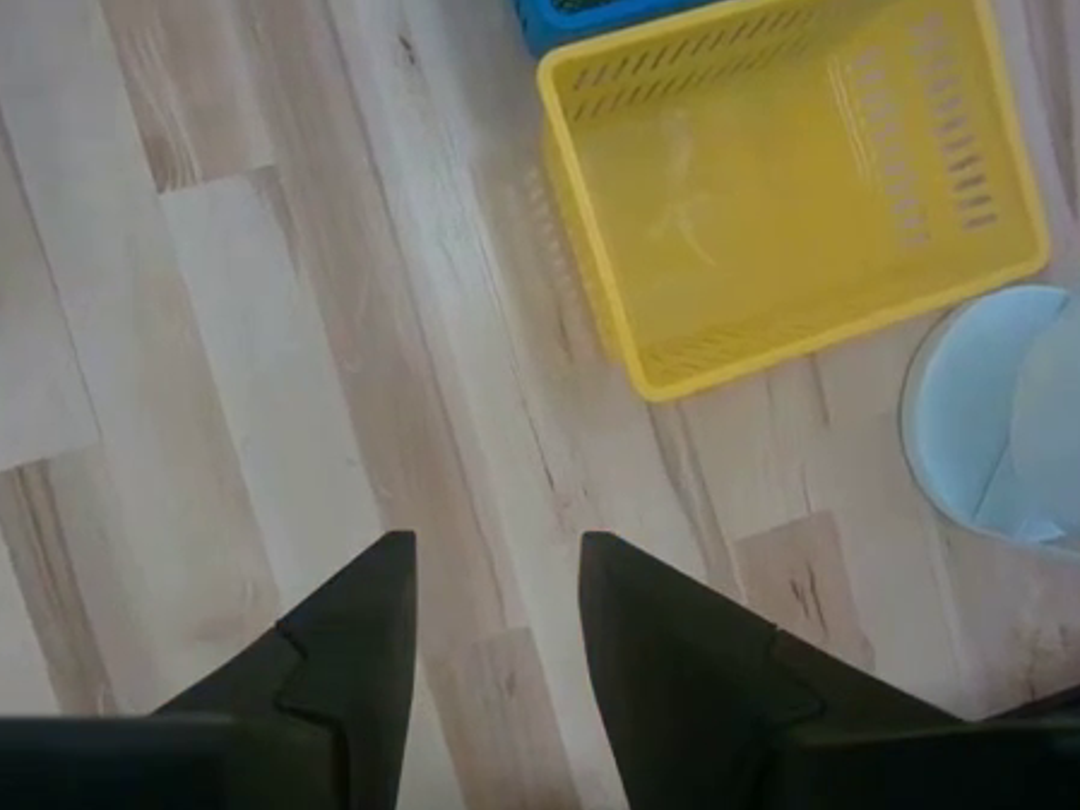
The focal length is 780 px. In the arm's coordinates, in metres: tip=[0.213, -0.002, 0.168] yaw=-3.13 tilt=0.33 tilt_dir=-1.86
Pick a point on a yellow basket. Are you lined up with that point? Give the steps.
Yellow basket: at (782, 183)
Where the gripper would land: (405, 456)
Gap right in the picture ≈ 0.150 m
Gap up in the picture ≈ 0.107 m
Picture right, in the arm's axes = (cos(yaw), sin(yaw)) = (cos(-3.13), sin(-3.13)) = (-1.000, -0.012)
Picture up, in the arm's axes = (-sin(yaw), cos(yaw)) = (0.012, -1.000)
Move = gap right × picture right + gap up × picture up = 0.150 × (-1.000, -0.012) + 0.107 × (0.012, -1.000) = (-0.149, -0.109) m
Target = tip + move = (0.213, -0.002) + (-0.149, -0.109) = (0.064, -0.111) m
Distance to move = √((-0.149)² + (-0.109)²) = 0.185 m
Lined up (within 0.02 m)? 0.185 ≥ 0.02, so no
